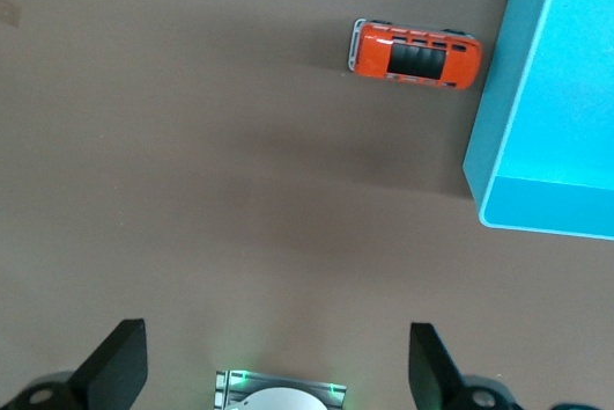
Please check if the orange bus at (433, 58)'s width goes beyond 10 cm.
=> no
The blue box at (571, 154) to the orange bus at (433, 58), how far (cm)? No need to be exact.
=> 22 cm
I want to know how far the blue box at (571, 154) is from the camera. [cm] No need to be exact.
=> 49 cm
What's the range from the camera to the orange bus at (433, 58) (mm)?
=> 398 mm
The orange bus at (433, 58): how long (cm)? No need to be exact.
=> 12 cm
